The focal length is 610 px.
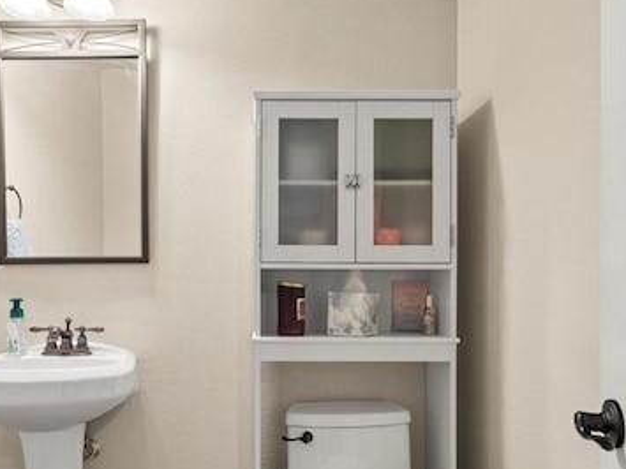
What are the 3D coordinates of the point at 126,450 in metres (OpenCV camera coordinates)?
(-0.66, 0.76, 2.08)

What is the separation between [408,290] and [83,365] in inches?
43.1

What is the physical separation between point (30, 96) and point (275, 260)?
1058 millimetres

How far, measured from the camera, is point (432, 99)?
1973mm

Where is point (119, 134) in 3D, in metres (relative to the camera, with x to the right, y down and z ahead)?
(-0.68, -0.35, 2.14)

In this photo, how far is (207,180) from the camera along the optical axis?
2169 millimetres

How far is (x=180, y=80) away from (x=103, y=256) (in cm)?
68

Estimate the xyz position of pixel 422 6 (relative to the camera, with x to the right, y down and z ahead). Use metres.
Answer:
(0.38, -0.80, 2.28)

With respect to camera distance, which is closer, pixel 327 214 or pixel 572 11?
pixel 572 11

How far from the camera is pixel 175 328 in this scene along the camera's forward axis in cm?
212

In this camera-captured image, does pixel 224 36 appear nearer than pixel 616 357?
No

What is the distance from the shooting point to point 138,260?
6.92ft

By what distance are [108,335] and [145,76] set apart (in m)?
0.92

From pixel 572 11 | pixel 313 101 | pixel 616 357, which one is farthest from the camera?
pixel 313 101

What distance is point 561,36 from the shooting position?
5.05ft

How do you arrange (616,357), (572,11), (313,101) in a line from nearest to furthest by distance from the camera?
(616,357) < (572,11) < (313,101)

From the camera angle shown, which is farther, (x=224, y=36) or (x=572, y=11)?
(x=224, y=36)

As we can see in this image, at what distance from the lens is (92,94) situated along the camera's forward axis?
7.02ft

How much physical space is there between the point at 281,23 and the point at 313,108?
18.4 inches

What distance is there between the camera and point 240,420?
6.96 ft

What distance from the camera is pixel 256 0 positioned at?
87.9 inches

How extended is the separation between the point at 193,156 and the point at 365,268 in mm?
733

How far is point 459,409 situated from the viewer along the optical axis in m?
2.14
